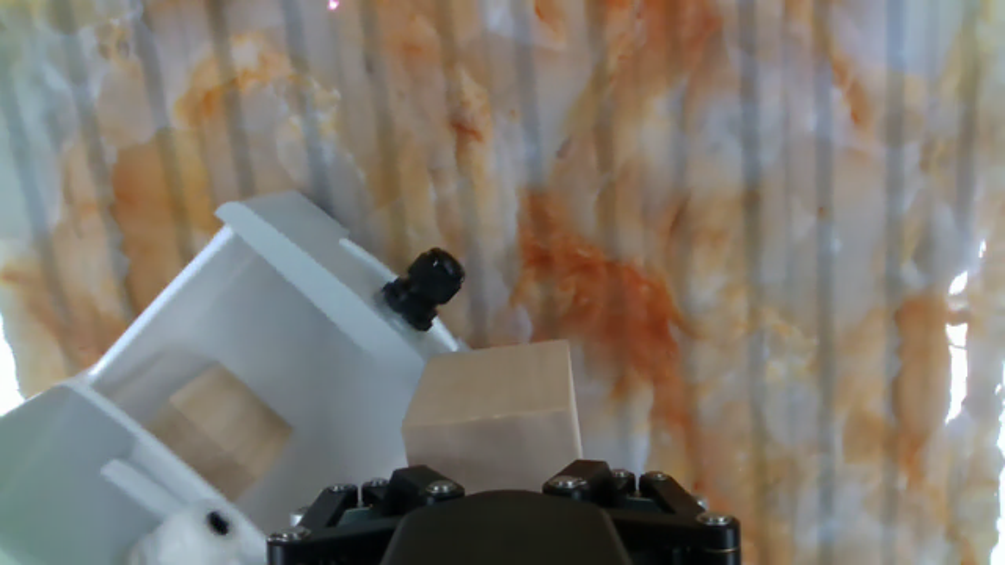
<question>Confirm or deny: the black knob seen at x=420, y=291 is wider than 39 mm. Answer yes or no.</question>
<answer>no</answer>
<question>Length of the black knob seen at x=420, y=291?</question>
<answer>It comes to about 36 mm.</answer>
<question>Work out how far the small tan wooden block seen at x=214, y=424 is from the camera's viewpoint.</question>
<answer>365 mm, roughly.</answer>
